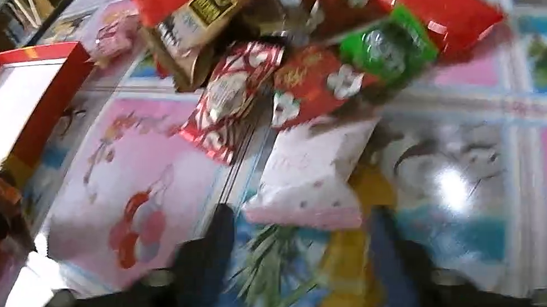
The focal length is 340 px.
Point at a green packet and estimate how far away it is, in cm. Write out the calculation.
Pixel: (394, 49)
Opposite edges: (372, 25), (406, 80)
Apparent size = sqrt((406 - 372)^2 + (80 - 25)^2) = 65 px
Real size ≈ 3.6 cm
Depth = focal length * real size / apparent size = 340 * 3.6 / 65 = 18.8 cm
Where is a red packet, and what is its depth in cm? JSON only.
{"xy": [456, 19], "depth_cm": 18.2}
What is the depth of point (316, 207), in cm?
13.5
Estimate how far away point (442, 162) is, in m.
0.150
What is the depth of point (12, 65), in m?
0.352
